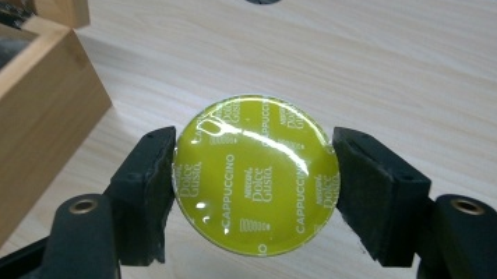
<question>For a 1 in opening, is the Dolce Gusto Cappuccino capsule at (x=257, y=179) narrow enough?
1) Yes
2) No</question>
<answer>2)</answer>
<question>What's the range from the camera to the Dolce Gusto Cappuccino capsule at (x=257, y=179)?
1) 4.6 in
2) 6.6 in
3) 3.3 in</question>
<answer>3)</answer>
